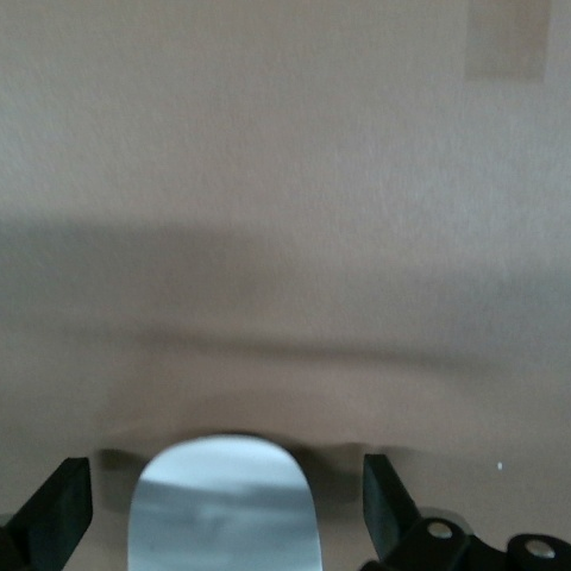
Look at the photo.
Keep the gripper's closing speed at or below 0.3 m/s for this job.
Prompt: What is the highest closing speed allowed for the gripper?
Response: The gripper may close at no more than 0.3 m/s.

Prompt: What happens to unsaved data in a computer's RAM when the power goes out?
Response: It is lost, because ordinary RAM only keeps data while it has power.

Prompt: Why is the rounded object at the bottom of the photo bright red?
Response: It isn't red; the rounded object looks pale bluish-white with a greyer band.

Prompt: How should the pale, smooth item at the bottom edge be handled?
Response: Grip it gently and evenly from both sides, since its smooth surface may slip or scratch.

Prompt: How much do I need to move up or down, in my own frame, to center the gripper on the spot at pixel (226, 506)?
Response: 5 mm down.

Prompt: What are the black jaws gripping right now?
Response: Nothing that can be seen.

